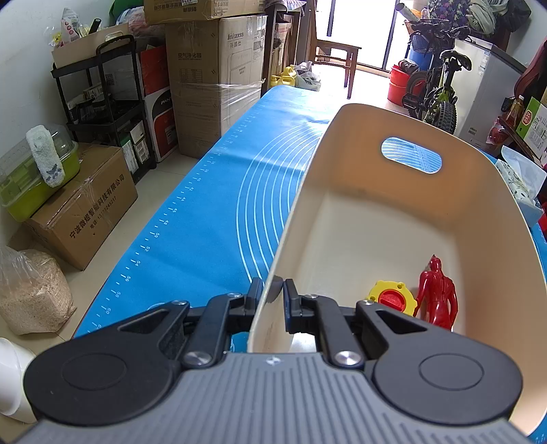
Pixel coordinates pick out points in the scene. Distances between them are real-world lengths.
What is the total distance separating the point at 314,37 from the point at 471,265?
1.941 m

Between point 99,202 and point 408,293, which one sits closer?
point 408,293

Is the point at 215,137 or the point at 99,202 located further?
the point at 215,137

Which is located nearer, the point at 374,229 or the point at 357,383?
the point at 357,383

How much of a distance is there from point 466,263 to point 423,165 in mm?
234

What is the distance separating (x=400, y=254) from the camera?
0.268 metres

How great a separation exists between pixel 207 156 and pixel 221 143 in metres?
0.041

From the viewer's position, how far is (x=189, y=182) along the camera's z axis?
12.64 inches

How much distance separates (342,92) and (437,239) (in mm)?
1910

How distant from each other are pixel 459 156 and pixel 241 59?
91.1cm

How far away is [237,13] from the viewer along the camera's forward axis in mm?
676

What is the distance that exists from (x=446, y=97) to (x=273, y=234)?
3.404 ft

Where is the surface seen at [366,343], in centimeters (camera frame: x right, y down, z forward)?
(3.0, 3.9, 7.4)

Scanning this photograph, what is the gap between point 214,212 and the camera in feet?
0.956

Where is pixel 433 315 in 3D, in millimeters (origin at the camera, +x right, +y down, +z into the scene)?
(152, 86, 199)

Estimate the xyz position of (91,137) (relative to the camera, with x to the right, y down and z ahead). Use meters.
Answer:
(-0.741, -0.355, 0.799)

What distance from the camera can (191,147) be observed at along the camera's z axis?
1089mm

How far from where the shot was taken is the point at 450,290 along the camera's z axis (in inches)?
8.33

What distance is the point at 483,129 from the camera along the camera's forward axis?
1060 millimetres

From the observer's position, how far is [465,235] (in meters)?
0.253

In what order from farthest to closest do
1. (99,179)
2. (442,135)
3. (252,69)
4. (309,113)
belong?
(252,69)
(99,179)
(309,113)
(442,135)

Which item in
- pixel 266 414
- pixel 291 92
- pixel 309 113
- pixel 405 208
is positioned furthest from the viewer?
pixel 291 92

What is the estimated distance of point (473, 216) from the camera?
9.51 inches
